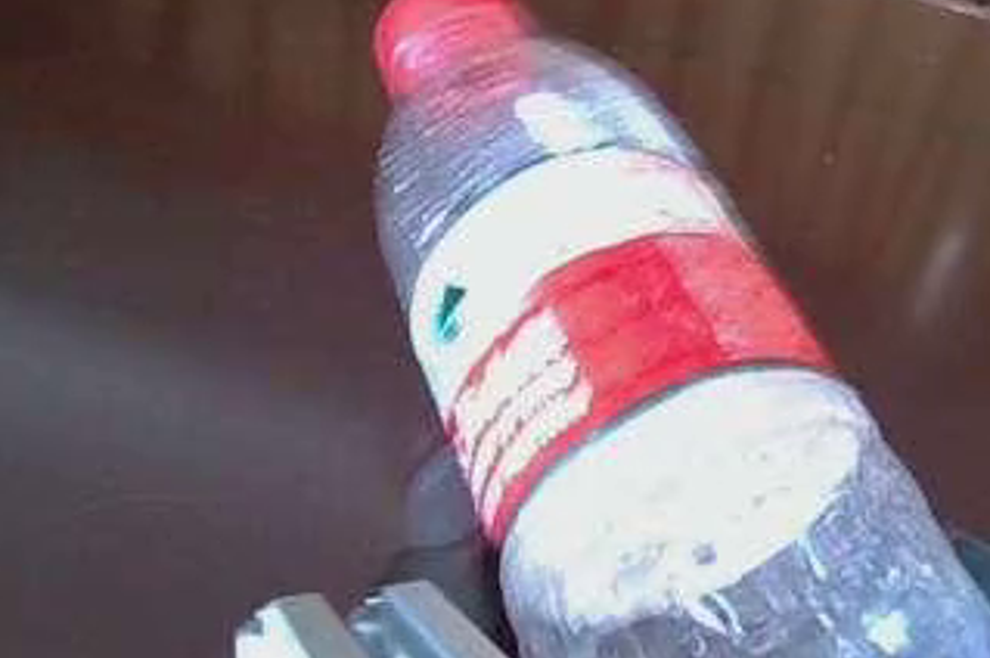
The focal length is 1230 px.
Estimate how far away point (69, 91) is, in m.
0.301
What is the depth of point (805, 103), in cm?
35.4
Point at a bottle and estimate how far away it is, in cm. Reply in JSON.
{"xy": [699, 501], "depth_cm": 16.6}
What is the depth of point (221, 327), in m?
0.253
